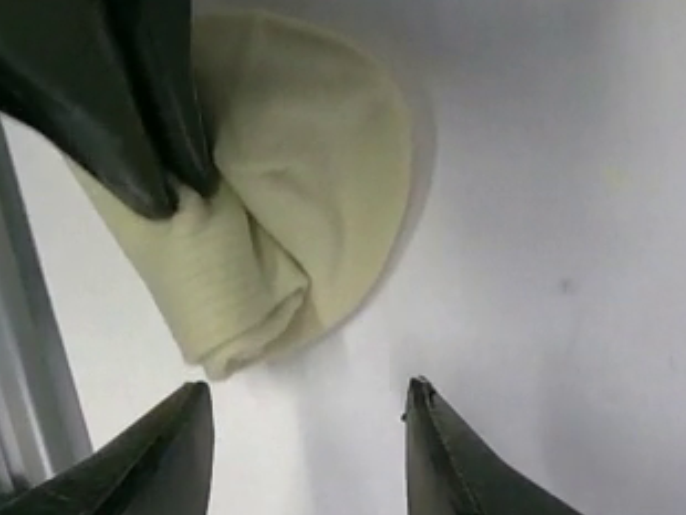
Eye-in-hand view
From where the camera sits, does the surface at (523, 173) lie nearer than the surface at (158, 476)? Yes or no?

No.

between the surface at (419, 478) and the surface at (147, 226) which is further from camera

surface at (147, 226)

how far between the surface at (419, 478) and the surface at (523, 173)
I need it in centimeters.

7

what's the real distance the surface at (158, 476) to the surface at (408, 290)
I need it in centimeters.

9

